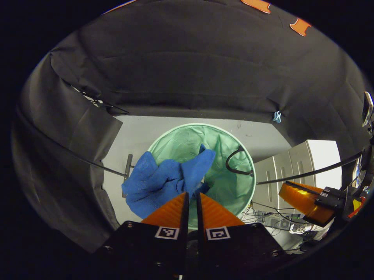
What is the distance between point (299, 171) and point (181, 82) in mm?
784

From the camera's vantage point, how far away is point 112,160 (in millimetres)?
749

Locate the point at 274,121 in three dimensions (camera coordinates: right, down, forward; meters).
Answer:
(0.847, -0.212, 0.988)

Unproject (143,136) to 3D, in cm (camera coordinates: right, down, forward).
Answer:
(-31.2, -3.1, 85.6)

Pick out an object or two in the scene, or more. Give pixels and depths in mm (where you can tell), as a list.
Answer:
- round pale-green laundry hamper (228, 182): 459 mm
- blue garment (165, 182)
- black handle (234, 163): 432 mm

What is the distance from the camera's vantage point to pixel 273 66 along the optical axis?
0.420 metres

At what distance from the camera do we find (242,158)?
0.406 m

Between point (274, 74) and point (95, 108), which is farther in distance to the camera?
point (95, 108)

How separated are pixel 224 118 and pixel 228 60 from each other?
22.43 inches

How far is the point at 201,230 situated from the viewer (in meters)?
0.070

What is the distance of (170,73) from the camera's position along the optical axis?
0.576 metres

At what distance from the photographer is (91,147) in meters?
0.633

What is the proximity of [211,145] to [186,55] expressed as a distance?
0.500m

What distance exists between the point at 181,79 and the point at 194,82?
8.5cm

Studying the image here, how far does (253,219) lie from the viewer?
1.923 ft

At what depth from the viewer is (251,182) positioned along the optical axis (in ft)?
1.151

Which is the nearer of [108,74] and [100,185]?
[108,74]

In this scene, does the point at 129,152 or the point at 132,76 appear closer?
the point at 132,76
